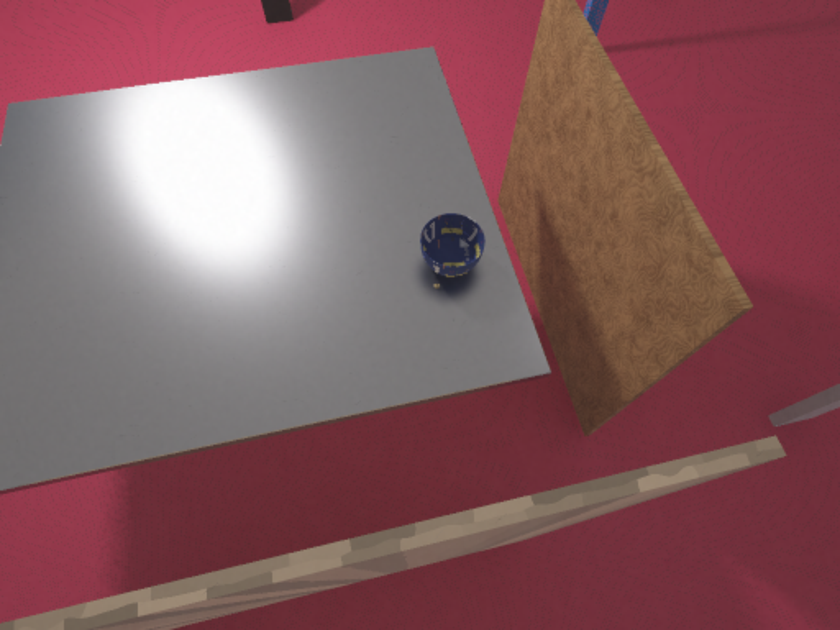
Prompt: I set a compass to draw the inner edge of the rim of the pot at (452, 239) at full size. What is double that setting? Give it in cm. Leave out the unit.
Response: 13.9

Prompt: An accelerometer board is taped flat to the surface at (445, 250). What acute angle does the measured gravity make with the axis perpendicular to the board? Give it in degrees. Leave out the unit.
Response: 0

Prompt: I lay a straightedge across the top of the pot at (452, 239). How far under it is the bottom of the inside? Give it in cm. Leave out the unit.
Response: 6.7

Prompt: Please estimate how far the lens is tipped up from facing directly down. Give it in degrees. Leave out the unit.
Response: 27

